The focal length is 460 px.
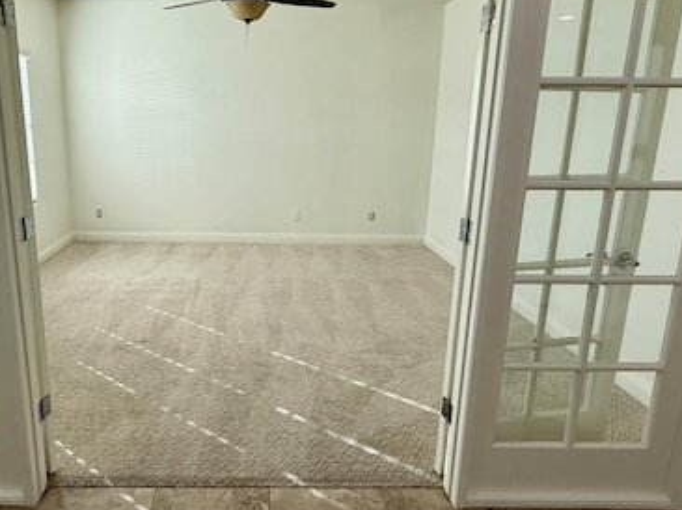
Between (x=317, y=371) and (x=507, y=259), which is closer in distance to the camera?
(x=507, y=259)

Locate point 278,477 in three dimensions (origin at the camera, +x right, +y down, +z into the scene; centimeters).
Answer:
(-30, 96, 208)

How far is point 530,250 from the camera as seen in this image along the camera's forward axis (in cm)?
195

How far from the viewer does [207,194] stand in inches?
212

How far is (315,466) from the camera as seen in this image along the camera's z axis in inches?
85.8

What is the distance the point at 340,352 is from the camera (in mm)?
3228

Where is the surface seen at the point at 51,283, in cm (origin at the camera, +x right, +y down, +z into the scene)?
(-272, 27, 391)

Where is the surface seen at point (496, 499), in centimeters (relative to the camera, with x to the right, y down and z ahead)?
(58, 97, 211)

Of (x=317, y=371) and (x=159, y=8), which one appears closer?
(x=317, y=371)

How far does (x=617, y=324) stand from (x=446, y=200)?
3.45m

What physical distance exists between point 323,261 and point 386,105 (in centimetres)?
200

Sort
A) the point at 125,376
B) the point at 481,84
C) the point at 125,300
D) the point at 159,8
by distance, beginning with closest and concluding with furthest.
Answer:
the point at 481,84 < the point at 125,376 < the point at 125,300 < the point at 159,8

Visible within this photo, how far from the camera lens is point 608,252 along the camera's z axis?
6.49 ft

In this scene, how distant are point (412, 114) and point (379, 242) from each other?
5.20ft

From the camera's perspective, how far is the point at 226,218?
5510 mm

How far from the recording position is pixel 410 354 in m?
3.30

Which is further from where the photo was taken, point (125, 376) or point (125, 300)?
point (125, 300)

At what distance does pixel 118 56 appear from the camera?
476cm

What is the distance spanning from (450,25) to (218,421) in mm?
4777

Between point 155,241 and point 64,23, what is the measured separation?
8.96 ft

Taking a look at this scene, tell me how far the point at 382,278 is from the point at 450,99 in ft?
7.06

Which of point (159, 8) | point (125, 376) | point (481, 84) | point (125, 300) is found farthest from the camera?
point (159, 8)

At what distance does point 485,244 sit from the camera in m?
1.81
